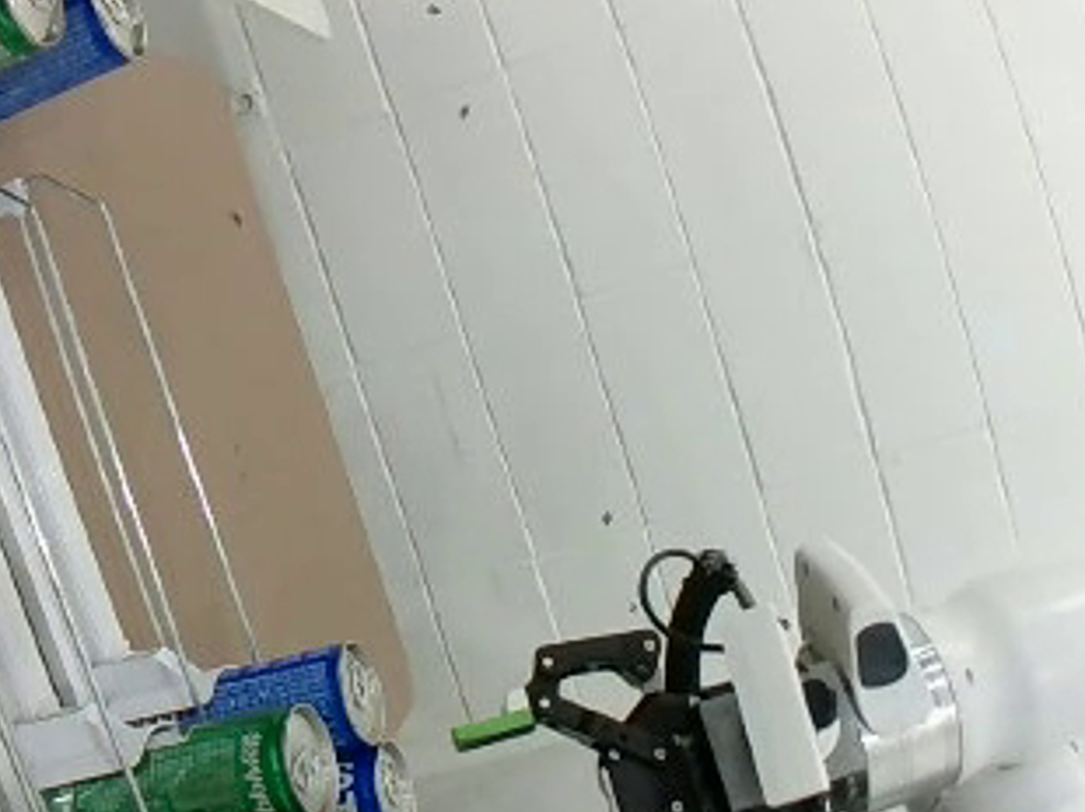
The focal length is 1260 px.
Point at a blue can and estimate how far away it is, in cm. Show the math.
Location: (327, 680)
Endpoints: (218, 673), (382, 707)
Apparent size = sqrt((382 - 218)**2 + (707 - 673)**2) = 167 px
True size ~ 8.5 cm
Distance = focal length * true size / apparent size = 1260 * 8.5 / 167 = 64.1 cm
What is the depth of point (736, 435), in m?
1.95
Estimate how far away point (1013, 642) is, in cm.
51.9
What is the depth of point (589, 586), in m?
2.06
